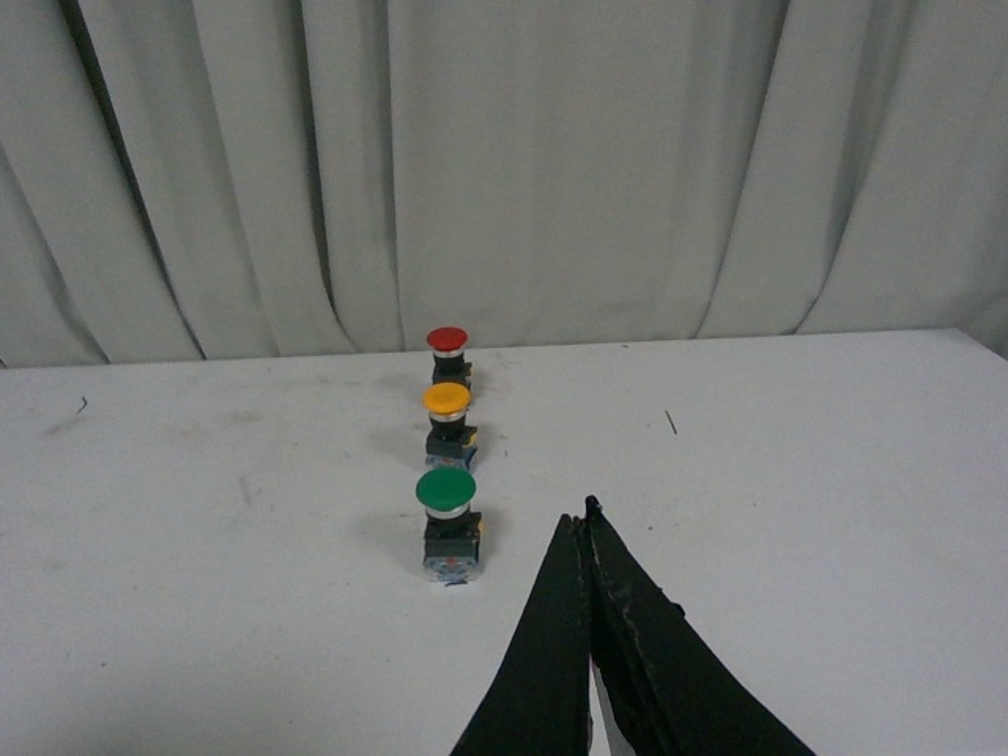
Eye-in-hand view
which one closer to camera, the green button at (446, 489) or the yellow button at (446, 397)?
The green button

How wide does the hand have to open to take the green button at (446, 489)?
About 36mm

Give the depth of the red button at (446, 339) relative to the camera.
About 577mm

